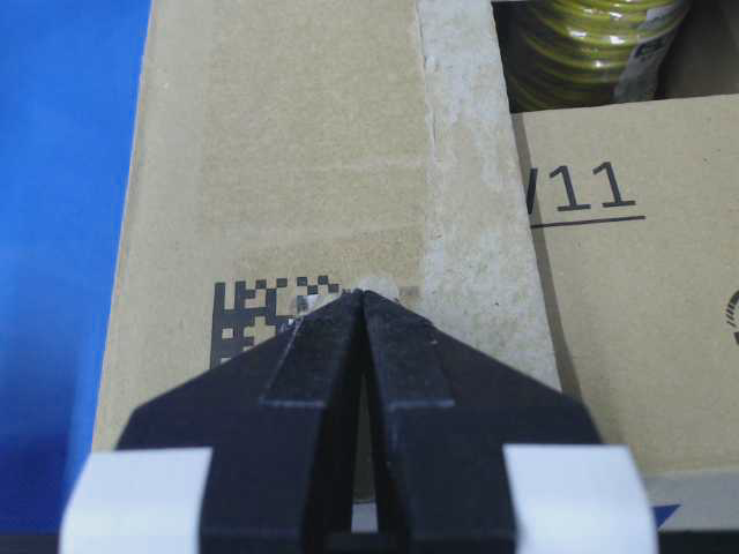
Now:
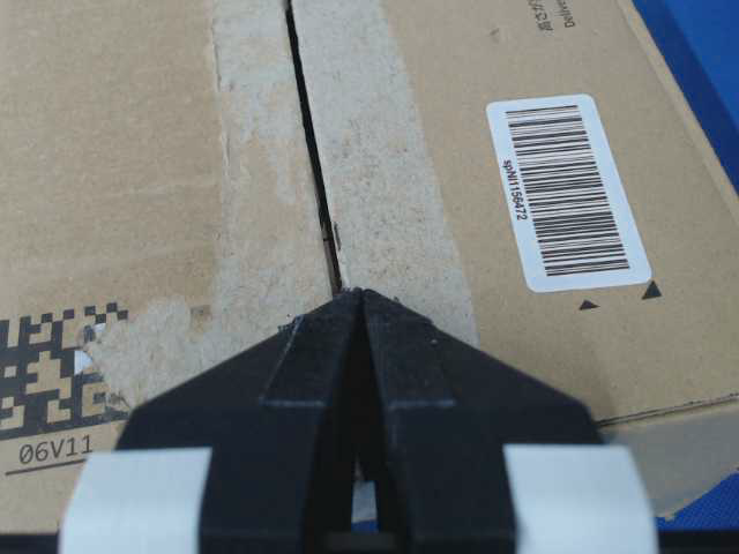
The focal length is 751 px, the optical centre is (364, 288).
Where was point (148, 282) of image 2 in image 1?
[357, 258]
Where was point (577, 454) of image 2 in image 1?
on the gripper
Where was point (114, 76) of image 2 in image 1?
[320, 49]
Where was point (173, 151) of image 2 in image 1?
[379, 129]
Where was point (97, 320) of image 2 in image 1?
[309, 291]
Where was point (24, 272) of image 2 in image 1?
[238, 238]
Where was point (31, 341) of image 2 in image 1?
[247, 305]
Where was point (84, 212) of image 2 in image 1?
[294, 183]
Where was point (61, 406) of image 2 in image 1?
hidden
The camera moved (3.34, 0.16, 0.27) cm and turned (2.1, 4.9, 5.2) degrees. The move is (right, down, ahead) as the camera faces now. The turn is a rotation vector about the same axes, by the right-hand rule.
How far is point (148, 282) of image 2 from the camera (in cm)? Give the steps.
Match in image 1: (357, 258)
Lens distortion: small
Without the rotation = (357, 258) rotated by (-2.1, -4.9, -5.2) degrees = (291, 289)
Parallax in x = 291 - 148 = 143 px
Pixels from centre = 291 - 364 = -73 px
Depth = (focal length * move right - pixels from centre * move ahead) / parallax = (751 * 3.34 - (-73) * 0.27) / 143 = (2508.34 - (-19.71)) / 143 = 2528.05 / 143 = 17.7 cm
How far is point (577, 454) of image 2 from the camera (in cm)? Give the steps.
Match in image 1: it moves with the camera, so can't triangulate
Estimated depth ≈ 8.2 cm
